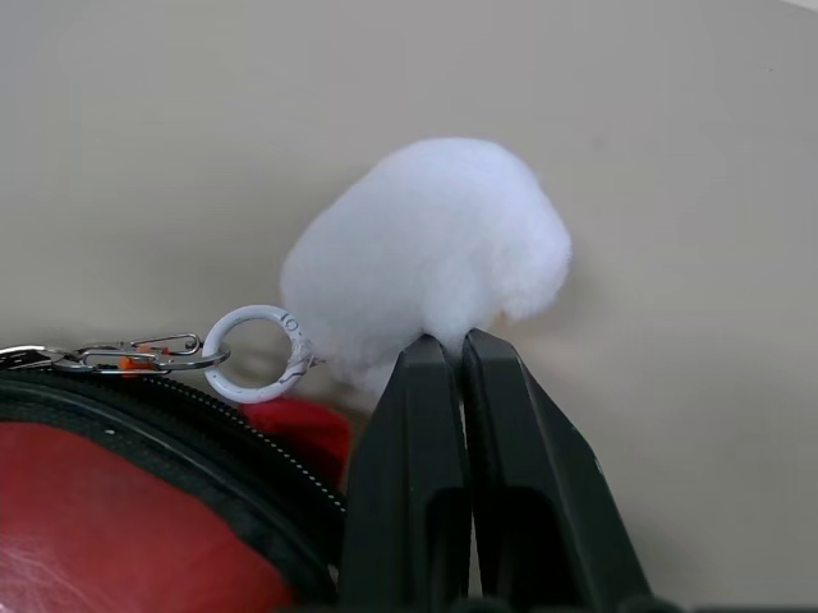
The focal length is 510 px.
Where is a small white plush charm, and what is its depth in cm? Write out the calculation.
Pixel: (447, 239)
Opposite edges: (298, 320), (543, 192)
Size in pixels = sqrt((543 - 298)^2 + (320 - 192)^2) = 276 px
Physical size ≈ 5.6 cm
Distance from the camera = focal length * physical size / size in pixels = 510 * 5.6 / 276 = 10.3 cm
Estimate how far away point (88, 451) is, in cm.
9.6
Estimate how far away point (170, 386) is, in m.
0.103
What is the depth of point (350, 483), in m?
0.062
